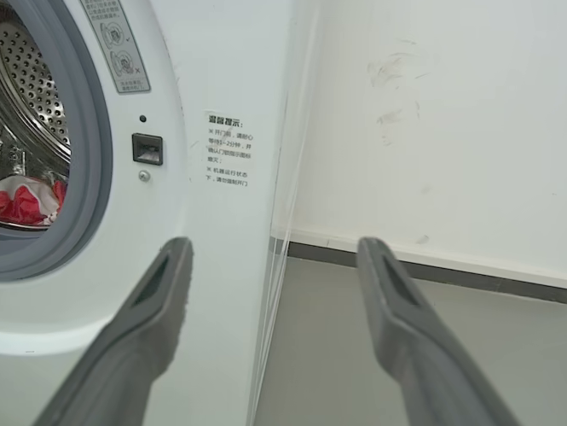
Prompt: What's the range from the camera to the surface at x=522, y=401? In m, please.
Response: The camera is 0.729 m from the surface at x=522, y=401.

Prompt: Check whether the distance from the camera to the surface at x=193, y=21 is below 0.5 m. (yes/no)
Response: Yes.

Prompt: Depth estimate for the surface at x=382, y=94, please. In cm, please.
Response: The depth is 83.9 cm.

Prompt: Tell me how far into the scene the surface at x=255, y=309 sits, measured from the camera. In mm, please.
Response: 349 mm, roughly.

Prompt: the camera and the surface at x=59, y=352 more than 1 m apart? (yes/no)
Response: No.

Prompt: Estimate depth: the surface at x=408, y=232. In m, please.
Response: 0.970 m.

